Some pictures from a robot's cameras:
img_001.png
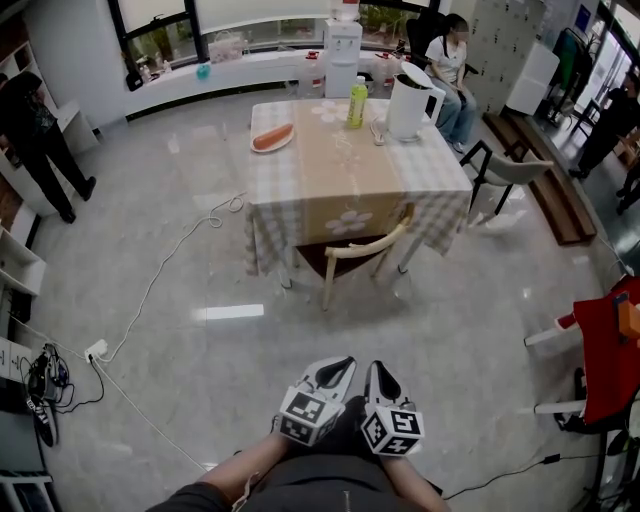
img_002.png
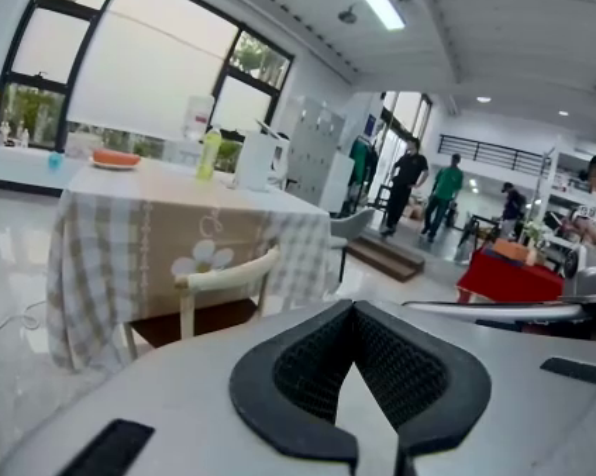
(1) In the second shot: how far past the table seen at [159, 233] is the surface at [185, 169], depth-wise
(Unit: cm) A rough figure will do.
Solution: 36 cm
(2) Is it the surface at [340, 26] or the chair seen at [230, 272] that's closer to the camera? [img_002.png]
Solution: the chair seen at [230, 272]
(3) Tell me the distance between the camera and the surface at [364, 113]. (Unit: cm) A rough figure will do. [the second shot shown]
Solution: 362 cm
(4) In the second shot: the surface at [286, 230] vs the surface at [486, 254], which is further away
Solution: the surface at [486, 254]
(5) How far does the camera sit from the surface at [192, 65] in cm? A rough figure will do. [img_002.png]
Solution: 207 cm
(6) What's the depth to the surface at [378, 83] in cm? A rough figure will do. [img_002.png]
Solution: 280 cm
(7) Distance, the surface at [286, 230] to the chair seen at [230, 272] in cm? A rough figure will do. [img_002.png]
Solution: 31 cm
